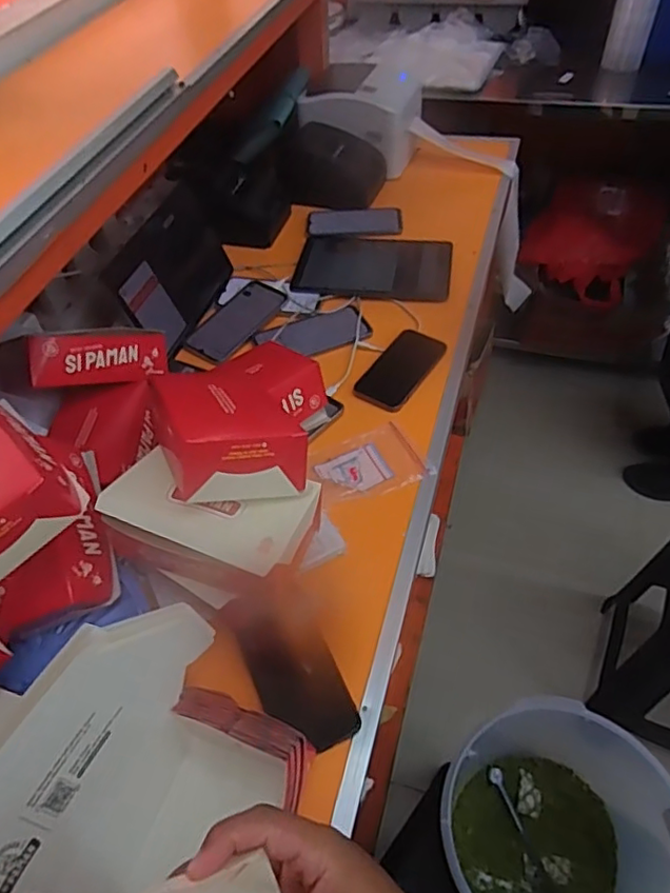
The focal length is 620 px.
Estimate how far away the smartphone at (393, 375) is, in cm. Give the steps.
Edges: (429, 336), (371, 403)
Physical size across the line of sight ≈ 12.5 cm
Size in pixels = √((429 - 371)² + (403 - 336)²) = 89 px
Depth = focal length × physical size / size in pixels = 620 × 12.5 / 89 = 87.1 cm
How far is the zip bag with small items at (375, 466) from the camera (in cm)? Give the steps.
Edges: (313, 479), (408, 442)
Physical size across the line of sight ≈ 12.9 cm
Size in pixels = √((408 - 313)² + (479 - 442)²) = 102 px
Depth = focal length × physical size / size in pixels = 620 × 12.9 / 102 = 78.4 cm
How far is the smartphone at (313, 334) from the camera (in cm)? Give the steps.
Edges: (258, 343), (360, 312)
Physical size across the line of sight ≈ 16.1 cm
Size in pixels = √((360 - 258)² + (343 - 312)²) = 107 px
Depth = focal length × physical size / size in pixels = 620 × 16.1 / 107 = 93.3 cm
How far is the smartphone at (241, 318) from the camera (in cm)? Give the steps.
Edges: (199, 355), (275, 288)
Physical size across the line of sight ≈ 15.8 cm
Size in pixels = √((275 - 199)² + (355 - 288)²) = 101 px
Depth = focal length × physical size / size in pixels = 620 × 15.8 / 101 = 97.0 cm
